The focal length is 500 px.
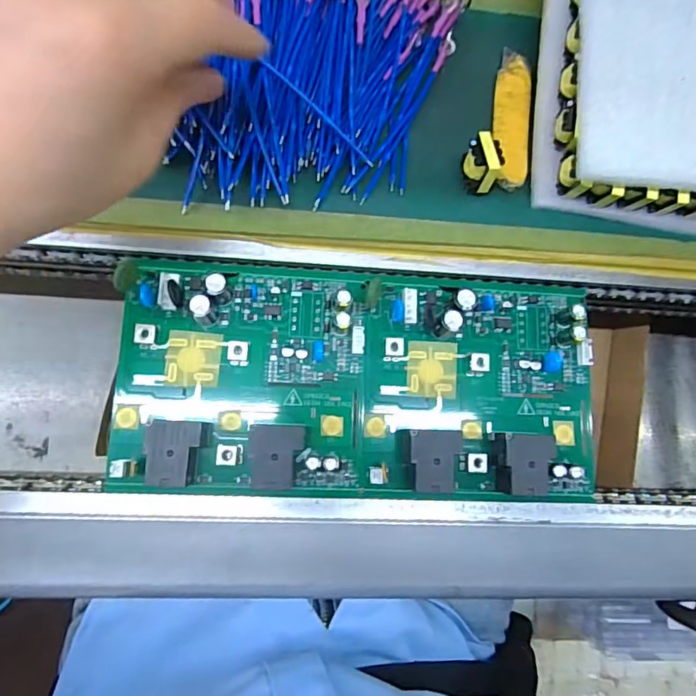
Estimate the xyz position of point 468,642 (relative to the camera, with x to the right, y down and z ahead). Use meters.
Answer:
(0.090, 0.219, 0.373)

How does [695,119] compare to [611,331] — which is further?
[611,331]

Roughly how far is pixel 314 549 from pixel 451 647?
0.186 meters

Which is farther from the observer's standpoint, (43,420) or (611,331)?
(611,331)

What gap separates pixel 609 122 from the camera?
254 millimetres

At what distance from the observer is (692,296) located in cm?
30.7

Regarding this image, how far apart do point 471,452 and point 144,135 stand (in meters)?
0.215

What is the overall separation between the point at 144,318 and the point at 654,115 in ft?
0.942

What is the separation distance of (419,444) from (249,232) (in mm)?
144

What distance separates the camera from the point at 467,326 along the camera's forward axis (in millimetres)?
286

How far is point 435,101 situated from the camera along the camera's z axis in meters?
0.304

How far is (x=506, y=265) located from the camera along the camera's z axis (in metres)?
0.288

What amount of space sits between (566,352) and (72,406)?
33.1 centimetres

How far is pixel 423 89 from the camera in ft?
0.977

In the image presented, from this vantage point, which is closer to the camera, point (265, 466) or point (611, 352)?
point (265, 466)

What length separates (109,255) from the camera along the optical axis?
0.277 m

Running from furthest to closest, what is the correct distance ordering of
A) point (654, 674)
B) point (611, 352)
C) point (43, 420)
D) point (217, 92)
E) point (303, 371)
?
point (654, 674) > point (611, 352) > point (43, 420) > point (303, 371) > point (217, 92)

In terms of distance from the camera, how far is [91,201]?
0.171 metres

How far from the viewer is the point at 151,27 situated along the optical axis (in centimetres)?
15.3

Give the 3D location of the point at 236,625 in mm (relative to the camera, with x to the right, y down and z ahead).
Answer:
(-71, 176, 319)

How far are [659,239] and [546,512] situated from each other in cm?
17.1

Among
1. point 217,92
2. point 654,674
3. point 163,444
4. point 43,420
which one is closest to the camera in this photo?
point 217,92

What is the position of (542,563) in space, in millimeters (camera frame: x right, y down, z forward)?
(101, 111, 259)
